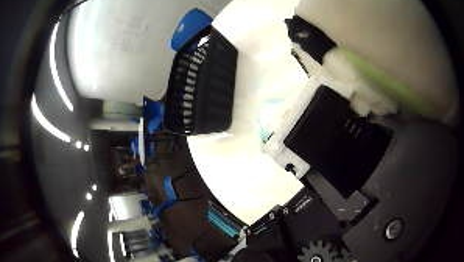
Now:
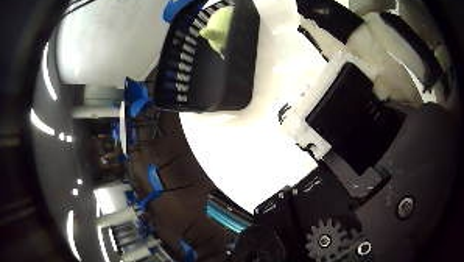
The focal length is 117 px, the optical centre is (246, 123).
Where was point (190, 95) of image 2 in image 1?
[193, 119]
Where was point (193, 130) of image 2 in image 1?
[195, 147]
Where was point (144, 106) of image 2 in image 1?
[160, 124]
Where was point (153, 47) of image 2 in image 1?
[168, 68]
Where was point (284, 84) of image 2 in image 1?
[253, 111]
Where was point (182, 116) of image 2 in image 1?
[188, 135]
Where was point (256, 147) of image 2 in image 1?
[236, 161]
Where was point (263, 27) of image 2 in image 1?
[241, 61]
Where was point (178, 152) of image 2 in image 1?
[192, 165]
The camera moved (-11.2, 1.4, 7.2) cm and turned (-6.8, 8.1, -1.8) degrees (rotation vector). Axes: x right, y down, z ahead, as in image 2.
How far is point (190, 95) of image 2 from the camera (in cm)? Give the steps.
In image 1: (193, 119)
Lens distortion: small
With the camera's turn undone = (193, 119) rotated by (6.8, -8.1, 1.8) degrees = (171, 102)
Parallax in x = 171 - 190 = -19 px
Pixels from centre = 171 - 246 = -75 px
Depth = (focal length * move right - pixels from centre * move ahead) / parallax = (117 * (-11.2) - (-75) * 7.2) / (-19) = (-1310.4 - (-540)) / (-19) = -770.4 / (-19) = 40.5 cm
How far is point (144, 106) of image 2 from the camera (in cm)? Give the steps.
In image 1: (160, 124)
Lens distortion: too large to triangulate
Depth by eye: about 61.4 cm
